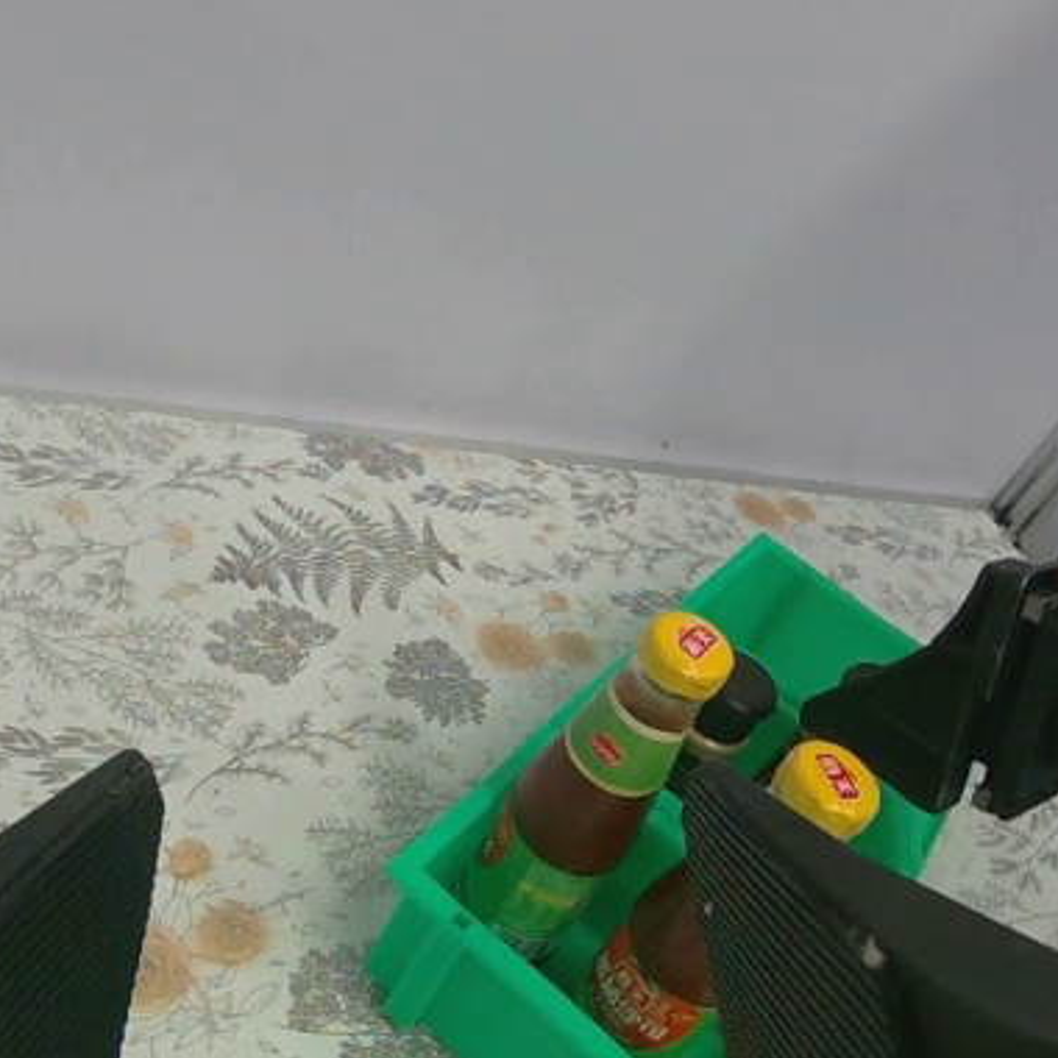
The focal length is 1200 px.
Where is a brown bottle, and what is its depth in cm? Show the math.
Position in the image: (555, 847)
Edges: (550, 749), (648, 808)
Size in pixels = √((648 - 550)² + (808 - 749)²) = 114 px
Physical size ≈ 4.2 cm
Depth = focal length × physical size / size in pixels = 1200 × 4.2 / 114 = 44.2 cm
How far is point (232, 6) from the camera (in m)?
0.589
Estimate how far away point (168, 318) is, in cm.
70.7
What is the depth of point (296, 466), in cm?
73.5
